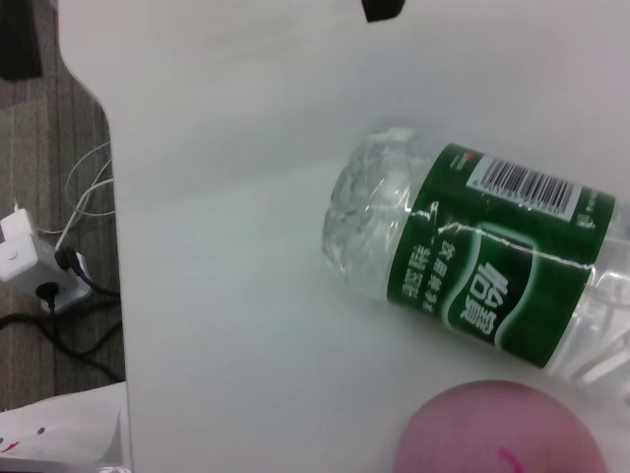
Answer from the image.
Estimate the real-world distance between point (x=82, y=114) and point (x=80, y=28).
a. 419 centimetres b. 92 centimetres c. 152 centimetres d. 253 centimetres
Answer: b
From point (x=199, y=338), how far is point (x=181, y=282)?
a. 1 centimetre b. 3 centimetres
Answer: b
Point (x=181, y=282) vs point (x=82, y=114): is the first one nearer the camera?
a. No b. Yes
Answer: b
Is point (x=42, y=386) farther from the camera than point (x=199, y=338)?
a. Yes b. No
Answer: a
